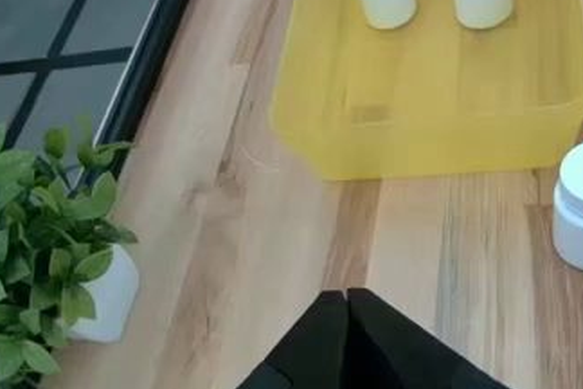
(1) Suppose two grippers wait at opposite side edges of the image. Which one, right or left, has the shorter reach to the yellow basket @ (x=430, y=98)?
Solution: Right
(2) Measuring x from the photo's centre, increasing to the right, is the small plant @ (x=18, y=233)'s horizontal error negative or positive?
Solution: Negative
(3) If this photo were cropped to just its left half, would most of the small plant @ (x=18, y=233) survive the crop?
Solution: Yes
